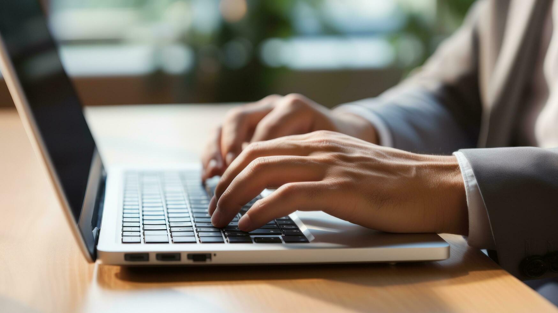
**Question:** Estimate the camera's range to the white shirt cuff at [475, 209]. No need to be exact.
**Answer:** About 0.49m.

